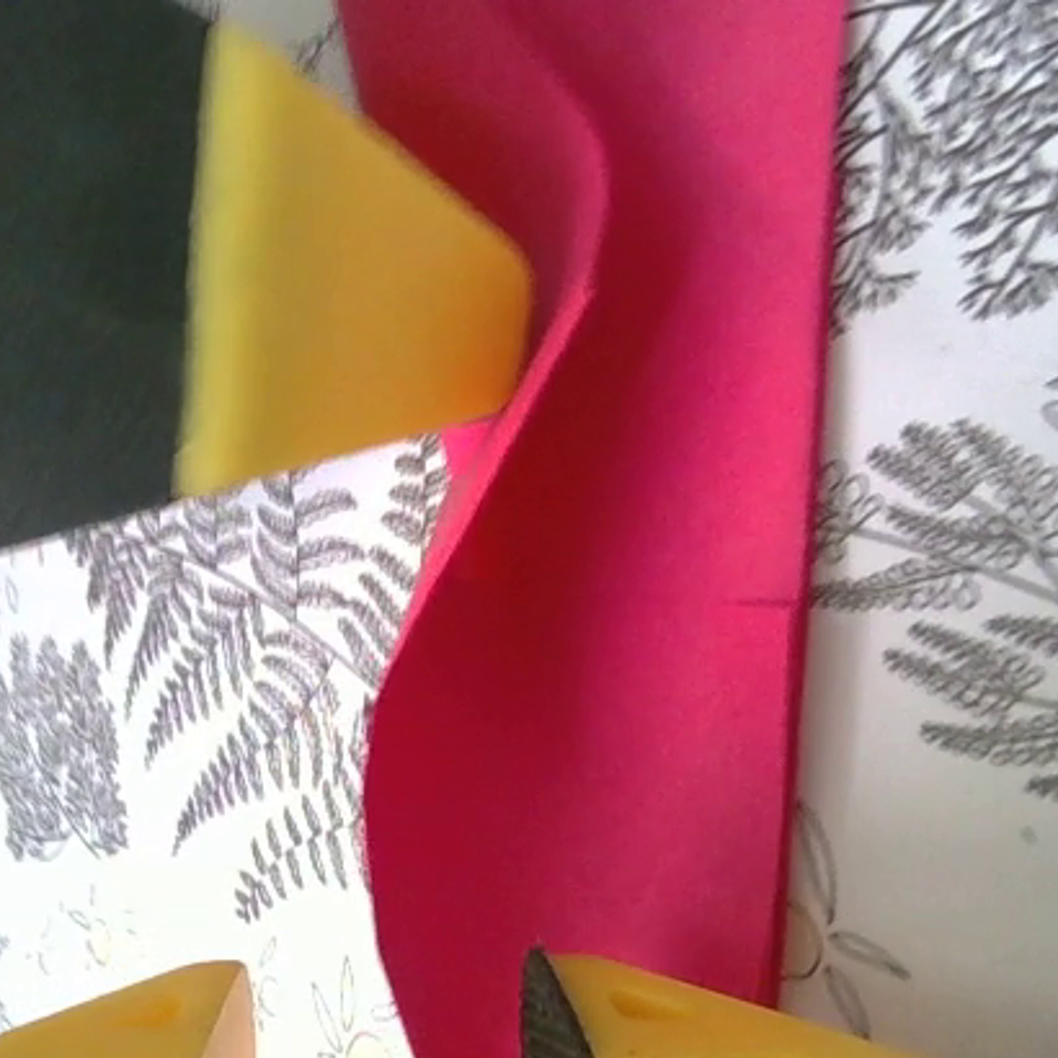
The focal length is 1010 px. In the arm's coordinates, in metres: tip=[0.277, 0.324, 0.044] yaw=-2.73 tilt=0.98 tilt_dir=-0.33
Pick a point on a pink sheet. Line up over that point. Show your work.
Pink sheet: at (589, 708)
Where the gripper would land: (564, 963)
Error right in the image ~ 0.004 m
Error up in the image ~ 0.028 m
Image right, in the arm's axes = (cos(yaw), sin(yaw)) = (cos(-2.73), sin(-2.73)) = (-0.916, -0.400)
Image up, in the arm's axes = (-sin(yaw), cos(yaw)) = (0.400, -0.916)
Move = error right * image right + error up * image up = 0.004 * (-0.916, -0.400) + 0.028 * (0.400, -0.916) = (0.008, -0.027) m
Target = tip + move = (0.277, 0.324) + (0.008, -0.027) = (0.285, 0.297) m
Length of the move = sqrt(0.008**2 + (-0.027)**2) = 0.028 m
Lined up before moving (within 0.02 m)? 0.028 >= 0.02, so no
